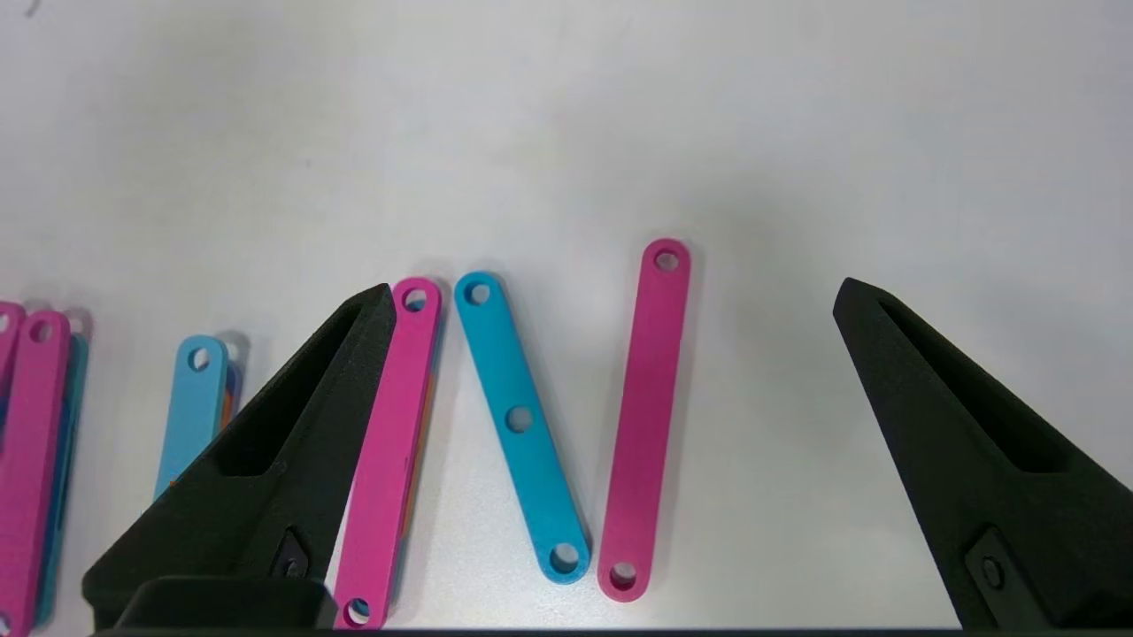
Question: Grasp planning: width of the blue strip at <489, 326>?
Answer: 0.7 inches

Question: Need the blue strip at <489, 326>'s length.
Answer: 4.6 inches

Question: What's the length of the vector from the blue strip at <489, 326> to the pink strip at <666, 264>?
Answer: 2.8 inches

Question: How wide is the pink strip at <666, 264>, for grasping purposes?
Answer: 0.7 inches

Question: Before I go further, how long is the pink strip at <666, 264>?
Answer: 5.0 inches

